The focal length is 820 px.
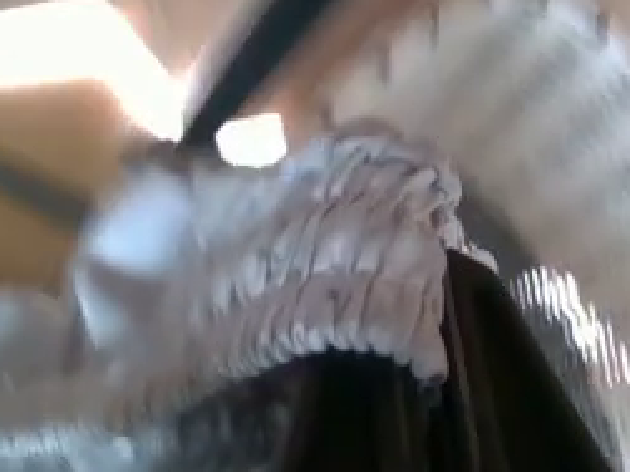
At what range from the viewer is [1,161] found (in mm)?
656

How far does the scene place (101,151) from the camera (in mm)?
700

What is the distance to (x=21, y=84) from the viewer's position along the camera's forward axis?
0.676m

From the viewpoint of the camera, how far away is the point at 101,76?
27.34 inches

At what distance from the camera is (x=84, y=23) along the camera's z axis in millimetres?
693

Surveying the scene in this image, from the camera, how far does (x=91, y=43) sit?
27.61 inches
